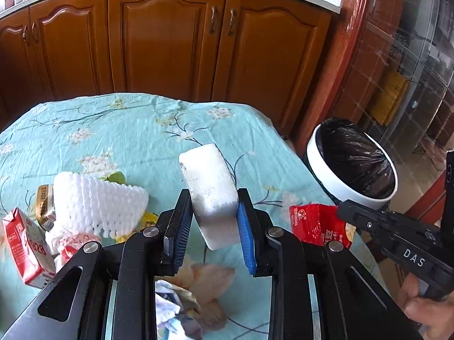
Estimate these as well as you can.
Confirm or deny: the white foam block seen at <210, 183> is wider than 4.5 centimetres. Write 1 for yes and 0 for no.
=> 0
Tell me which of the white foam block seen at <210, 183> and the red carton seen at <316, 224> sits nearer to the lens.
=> white foam block
